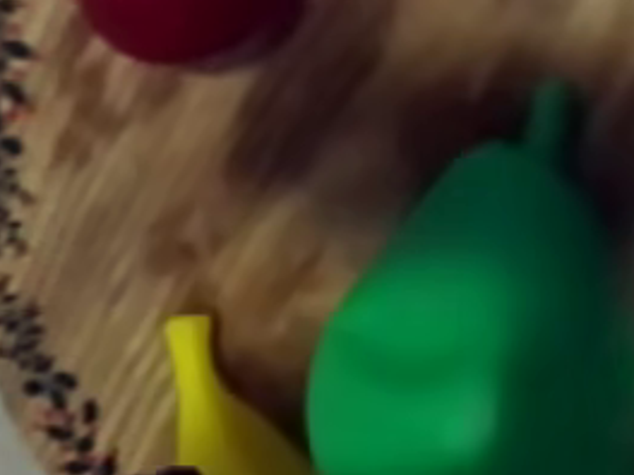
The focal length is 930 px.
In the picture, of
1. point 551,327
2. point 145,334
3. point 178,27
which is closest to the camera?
point 551,327

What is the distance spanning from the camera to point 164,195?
23.7 centimetres

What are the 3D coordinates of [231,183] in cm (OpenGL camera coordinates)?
(-2.1, 1.3, -23.0)

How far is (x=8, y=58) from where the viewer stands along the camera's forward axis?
0.239m

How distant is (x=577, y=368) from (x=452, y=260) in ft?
0.096

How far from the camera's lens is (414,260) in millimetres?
170

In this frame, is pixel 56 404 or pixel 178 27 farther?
pixel 56 404

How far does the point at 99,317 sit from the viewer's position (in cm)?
24.9

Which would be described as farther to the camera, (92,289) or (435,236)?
(92,289)

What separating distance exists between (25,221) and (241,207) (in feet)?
0.215

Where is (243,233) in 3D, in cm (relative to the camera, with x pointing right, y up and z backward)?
(-1.8, 0.1, -23.2)

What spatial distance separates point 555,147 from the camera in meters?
0.182

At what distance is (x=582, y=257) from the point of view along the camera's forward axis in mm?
163

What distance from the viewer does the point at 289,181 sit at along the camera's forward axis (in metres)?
0.224

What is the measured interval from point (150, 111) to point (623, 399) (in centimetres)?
13.7

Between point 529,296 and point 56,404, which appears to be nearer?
point 529,296

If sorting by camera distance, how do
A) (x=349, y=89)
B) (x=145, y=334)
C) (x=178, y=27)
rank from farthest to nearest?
(x=145, y=334), (x=349, y=89), (x=178, y=27)

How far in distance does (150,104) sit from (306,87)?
0.043 metres

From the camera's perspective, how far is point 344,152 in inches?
8.55

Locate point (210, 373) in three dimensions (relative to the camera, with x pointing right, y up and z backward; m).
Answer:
(-0.027, -0.033, -0.231)

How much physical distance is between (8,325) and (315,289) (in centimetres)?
9.6

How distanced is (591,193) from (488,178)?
0.035 metres

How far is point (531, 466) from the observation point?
0.154 m
